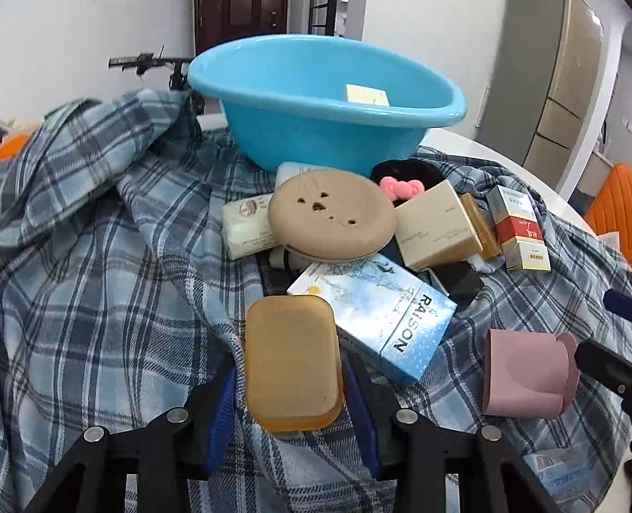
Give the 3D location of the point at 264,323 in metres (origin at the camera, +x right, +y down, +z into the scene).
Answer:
(-0.022, 0.029, 0.122)

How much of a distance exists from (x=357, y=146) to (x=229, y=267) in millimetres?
146

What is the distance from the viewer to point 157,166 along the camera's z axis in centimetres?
23.5

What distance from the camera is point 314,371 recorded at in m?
0.108

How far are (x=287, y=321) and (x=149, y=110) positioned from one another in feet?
0.716

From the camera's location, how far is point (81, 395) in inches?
4.22

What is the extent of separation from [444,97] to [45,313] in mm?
422

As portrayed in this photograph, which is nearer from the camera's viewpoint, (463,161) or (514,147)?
(463,161)

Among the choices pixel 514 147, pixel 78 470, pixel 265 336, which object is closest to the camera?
pixel 78 470

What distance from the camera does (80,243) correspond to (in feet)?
0.571

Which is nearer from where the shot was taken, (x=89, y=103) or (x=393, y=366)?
(x=393, y=366)

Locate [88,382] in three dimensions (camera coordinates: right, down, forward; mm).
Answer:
(-125, 67, 113)

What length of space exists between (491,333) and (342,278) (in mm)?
113

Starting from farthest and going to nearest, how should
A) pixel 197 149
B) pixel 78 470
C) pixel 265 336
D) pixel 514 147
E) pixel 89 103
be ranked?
pixel 514 147, pixel 197 149, pixel 89 103, pixel 265 336, pixel 78 470

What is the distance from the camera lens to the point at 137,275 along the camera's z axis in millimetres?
158

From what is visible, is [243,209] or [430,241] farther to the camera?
[243,209]

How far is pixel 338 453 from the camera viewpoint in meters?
0.111

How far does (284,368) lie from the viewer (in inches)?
4.28

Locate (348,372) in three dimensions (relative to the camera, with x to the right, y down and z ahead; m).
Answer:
(0.013, 0.043, 0.103)

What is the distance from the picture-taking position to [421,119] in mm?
196

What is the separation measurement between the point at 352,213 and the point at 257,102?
10.6cm

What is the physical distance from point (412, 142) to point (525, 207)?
0.466ft

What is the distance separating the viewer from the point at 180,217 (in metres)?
0.221
